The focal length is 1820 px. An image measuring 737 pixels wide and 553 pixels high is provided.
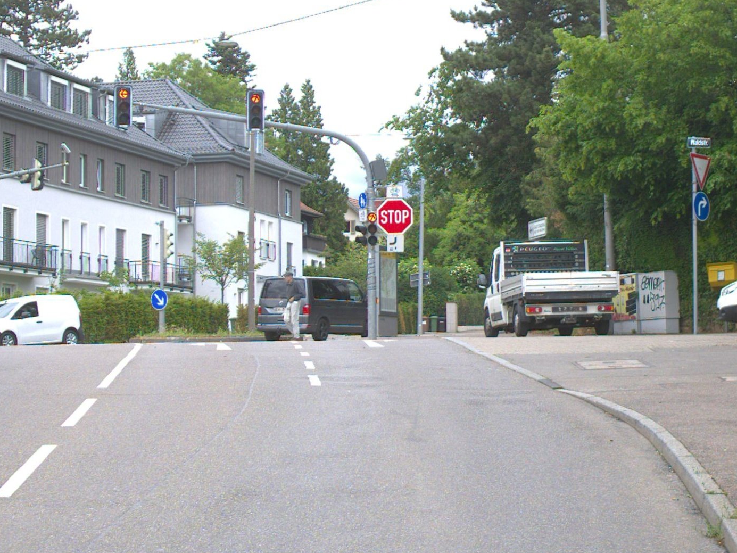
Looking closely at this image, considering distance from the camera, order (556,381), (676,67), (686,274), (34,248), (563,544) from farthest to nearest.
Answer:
(34,248) > (686,274) > (676,67) > (556,381) > (563,544)

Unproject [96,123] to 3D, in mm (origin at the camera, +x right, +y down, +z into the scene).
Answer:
(-11874, -6652, 79378)

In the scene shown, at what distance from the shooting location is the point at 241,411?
57.5 feet

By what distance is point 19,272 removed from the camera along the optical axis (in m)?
72.8

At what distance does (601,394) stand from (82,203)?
200ft

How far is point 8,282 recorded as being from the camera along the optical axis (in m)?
72.1

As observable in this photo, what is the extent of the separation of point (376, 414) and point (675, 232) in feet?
83.3

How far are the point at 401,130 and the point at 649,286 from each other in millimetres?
15631

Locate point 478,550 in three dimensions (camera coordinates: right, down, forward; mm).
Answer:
(572, 1425, 9562)

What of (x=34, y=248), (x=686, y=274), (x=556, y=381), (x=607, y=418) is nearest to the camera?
(x=607, y=418)

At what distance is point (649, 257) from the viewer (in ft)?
141

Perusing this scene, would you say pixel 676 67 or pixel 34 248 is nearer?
pixel 676 67

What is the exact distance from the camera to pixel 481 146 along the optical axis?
53.8 meters

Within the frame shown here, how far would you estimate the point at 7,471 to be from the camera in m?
12.9

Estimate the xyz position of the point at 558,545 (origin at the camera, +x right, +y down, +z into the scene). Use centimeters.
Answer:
(104, 146, 998)

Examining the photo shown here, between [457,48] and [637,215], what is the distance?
12.9 m

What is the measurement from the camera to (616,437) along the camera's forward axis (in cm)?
1552

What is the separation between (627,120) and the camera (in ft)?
128

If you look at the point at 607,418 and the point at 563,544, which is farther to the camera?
the point at 607,418

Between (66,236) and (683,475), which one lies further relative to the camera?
(66,236)

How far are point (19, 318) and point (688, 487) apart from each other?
46.6 metres

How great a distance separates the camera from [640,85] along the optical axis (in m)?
39.7

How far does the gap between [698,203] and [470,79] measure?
17.9m
